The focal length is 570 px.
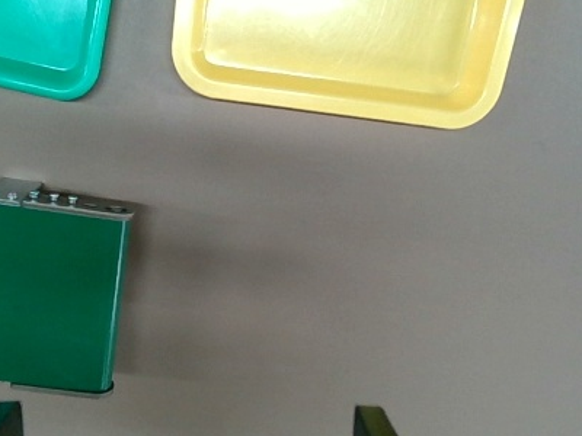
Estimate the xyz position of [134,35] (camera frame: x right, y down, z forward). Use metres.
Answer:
(-0.125, -0.146, 0.438)

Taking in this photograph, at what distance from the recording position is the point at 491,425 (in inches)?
23.48

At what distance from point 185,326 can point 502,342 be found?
0.308m

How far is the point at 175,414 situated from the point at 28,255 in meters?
0.229

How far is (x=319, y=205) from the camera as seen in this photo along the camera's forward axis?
502 millimetres

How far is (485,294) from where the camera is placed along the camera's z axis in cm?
55.2

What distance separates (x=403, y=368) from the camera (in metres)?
0.563

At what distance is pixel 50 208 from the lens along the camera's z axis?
40.1cm

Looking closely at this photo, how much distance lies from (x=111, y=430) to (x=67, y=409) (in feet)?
0.158

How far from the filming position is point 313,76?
1.535 feet

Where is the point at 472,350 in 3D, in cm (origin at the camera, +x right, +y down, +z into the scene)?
(17.4, 12.9, 56.8)

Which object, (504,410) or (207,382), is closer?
(207,382)

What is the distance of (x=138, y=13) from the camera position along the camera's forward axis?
434 millimetres

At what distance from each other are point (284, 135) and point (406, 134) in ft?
0.346

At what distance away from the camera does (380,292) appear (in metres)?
0.535

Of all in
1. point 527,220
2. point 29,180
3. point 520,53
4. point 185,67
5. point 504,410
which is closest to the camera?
point 185,67

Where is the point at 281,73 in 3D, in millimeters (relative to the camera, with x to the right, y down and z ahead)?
(-8, -119, 463)

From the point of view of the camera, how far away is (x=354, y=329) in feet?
1.779

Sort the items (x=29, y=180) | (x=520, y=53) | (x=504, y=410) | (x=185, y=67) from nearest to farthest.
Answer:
(x=185, y=67)
(x=29, y=180)
(x=520, y=53)
(x=504, y=410)

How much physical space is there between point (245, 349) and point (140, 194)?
0.584 ft

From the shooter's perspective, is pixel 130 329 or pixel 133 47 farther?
pixel 130 329

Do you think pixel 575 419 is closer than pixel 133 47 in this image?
No

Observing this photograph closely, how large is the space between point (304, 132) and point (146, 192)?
0.145 meters
